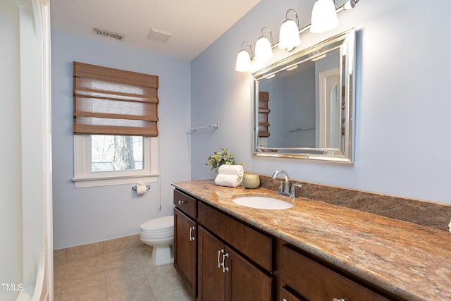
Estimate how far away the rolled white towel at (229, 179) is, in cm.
171.2
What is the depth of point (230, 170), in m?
1.738
